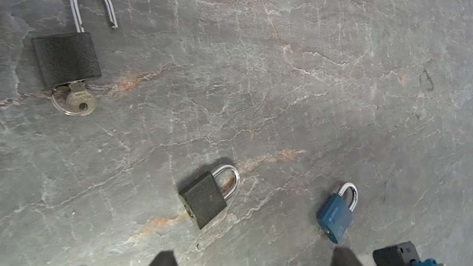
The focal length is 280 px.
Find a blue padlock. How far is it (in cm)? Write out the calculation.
Pixel: (335, 218)
Edges: (325, 233), (355, 185)
Apparent span = √((355 - 325)² + (233 - 185)²) = 57 px
True span ≈ 6.7 cm
Depth = focal length × true span / apparent span = 280 × 6.7 / 57 = 32.9 cm
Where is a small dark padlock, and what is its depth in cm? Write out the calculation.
Pixel: (203, 198)
Edges: (187, 213), (238, 172)
Apparent span = √((238 - 187)² + (213 - 172)²) = 65 px
True span ≈ 5.5 cm
Depth = focal length × true span / apparent span = 280 × 5.5 / 65 = 23.7 cm
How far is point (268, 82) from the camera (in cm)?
27.7
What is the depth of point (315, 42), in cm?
31.7
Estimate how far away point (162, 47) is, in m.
0.220
